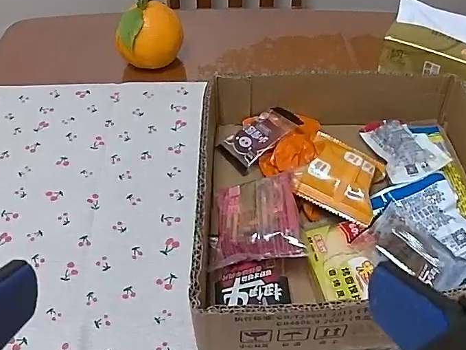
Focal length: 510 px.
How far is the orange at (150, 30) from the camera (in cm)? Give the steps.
True size ≈ 8.0 cm
Endpoints: (140, 67), (159, 1)
Apparent size = √((159 − 140)² + (67 − 1)²) = 69 px
Depth = focal length × true size ÷ apparent size = 510 × 8.0 ÷ 69 = 59.1 cm
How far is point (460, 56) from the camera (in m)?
0.51
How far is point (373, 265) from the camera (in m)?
0.35
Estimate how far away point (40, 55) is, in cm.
64.5
